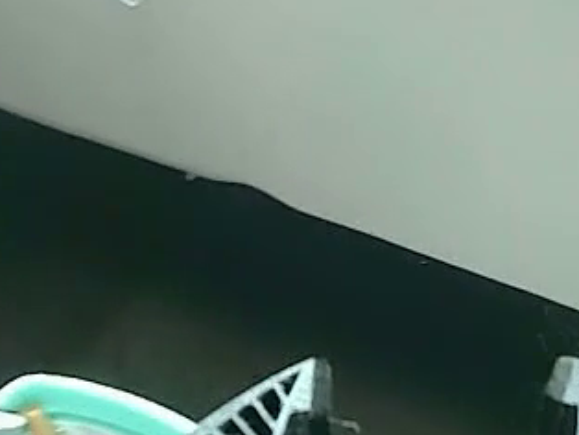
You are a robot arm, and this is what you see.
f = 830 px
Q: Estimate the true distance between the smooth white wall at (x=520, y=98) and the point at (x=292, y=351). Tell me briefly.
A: Roughly 7.6 inches in a straight line.
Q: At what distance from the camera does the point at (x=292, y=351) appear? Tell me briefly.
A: 19.0 inches, roughly.
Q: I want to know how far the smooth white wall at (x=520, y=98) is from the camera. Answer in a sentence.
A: I'd estimate 16.1 inches.
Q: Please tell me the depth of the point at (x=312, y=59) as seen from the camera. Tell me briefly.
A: Depth: 18.0 inches.
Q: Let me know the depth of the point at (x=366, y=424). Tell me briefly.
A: Somewhere near 17.5 inches.
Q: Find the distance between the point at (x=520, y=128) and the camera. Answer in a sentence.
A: That's 16.6 inches.
